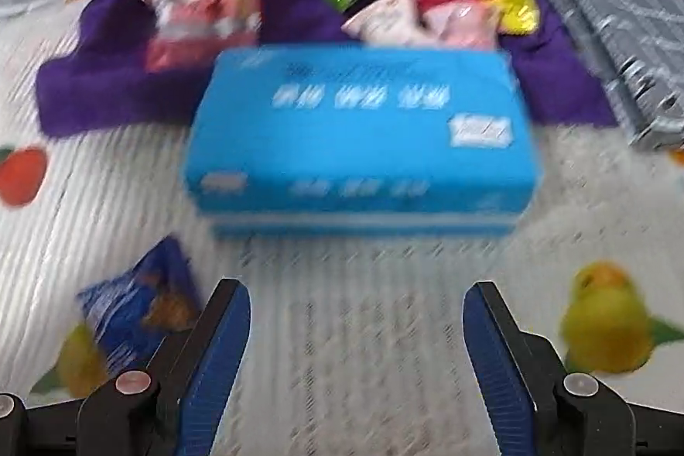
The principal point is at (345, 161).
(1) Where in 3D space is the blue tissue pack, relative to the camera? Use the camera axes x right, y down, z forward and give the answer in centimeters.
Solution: (-0.3, -1.3, 20.0)
